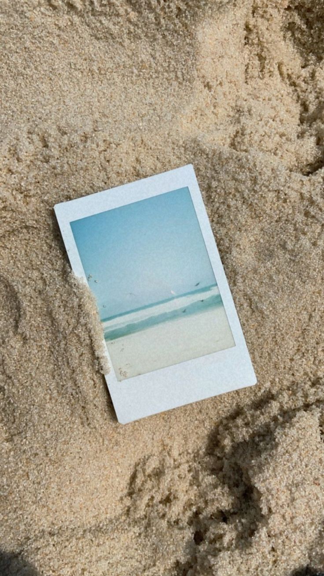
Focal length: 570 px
Would you say the polaroid photo is wider than 95 mm?
No
Next: overall length of the polaroid photo.
About 86 mm
